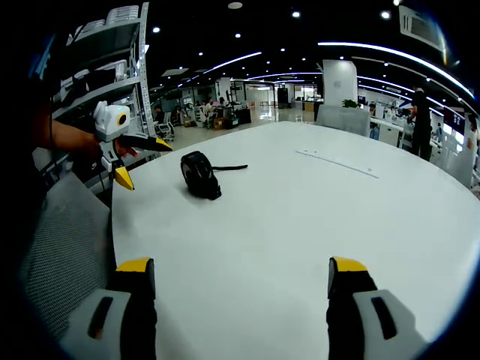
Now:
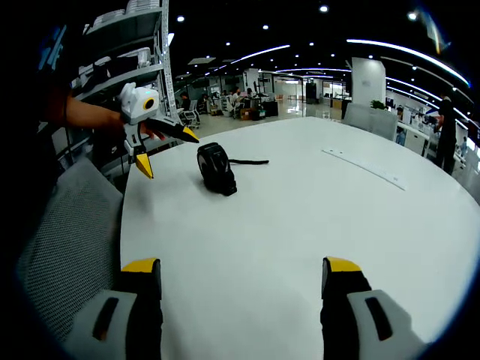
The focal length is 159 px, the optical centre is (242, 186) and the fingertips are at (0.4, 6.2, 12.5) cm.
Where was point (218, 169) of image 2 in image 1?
[202, 175]
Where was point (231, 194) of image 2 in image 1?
[217, 198]
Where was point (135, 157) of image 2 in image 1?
[114, 172]
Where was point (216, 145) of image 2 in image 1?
[198, 154]
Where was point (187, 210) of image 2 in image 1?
[173, 218]
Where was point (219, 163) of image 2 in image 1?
[203, 170]
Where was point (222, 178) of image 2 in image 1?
[206, 184]
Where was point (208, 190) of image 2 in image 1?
[193, 196]
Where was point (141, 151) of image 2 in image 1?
[119, 165]
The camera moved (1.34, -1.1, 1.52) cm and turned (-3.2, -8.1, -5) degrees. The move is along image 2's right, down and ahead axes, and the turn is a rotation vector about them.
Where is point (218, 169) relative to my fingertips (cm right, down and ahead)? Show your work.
In image 1: (202, 175)
Lens distortion: small
With the camera's turn undone = (202, 175) rotated by (3.2, 8.1, 5) degrees = (227, 164)
Shift in x = 227 − 218 = 9 px, too small to triangulate
Estimated depth ≈ 29.0 cm
Right of the camera ≈ -4.5 cm
Down from the camera ≈ -3.2 cm
From the fingertips = (right, down, depth) − fingertips = (-4.5, -3.2, 29.0) − (0.4, 6.2, 12.5) = (-4.9, -9.4, 16.5) cm
Is that point where the fingertips would close? no
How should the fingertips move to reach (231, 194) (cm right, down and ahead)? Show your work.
In image 1: (217, 198)
Lens distortion: small
With the camera's turn undone = (217, 198) rotated by (3.2, 8.1, 5) degrees = (239, 188)
Shift in x = 239 − 231 = 8 px, too small to triangulate
Estimated depth ≈ 30.3 cm
Right of the camera = (x − centre x) × depth / focal length = (231 − 242) × 30.3 / 159 = -2.1 cm
Down from the camera = (y − centre y) × depth / focal length = (194 − 186) × 30.3 / 159 = 1.5 cm
From the fingertips = (right, down, depth) − fingertips = (-2.1, 1.5, 30.3) − (0.4, 6.2, 12.5) = (-2.5, -4.7, 17.8) cm
Is that point where the fingertips would close? no
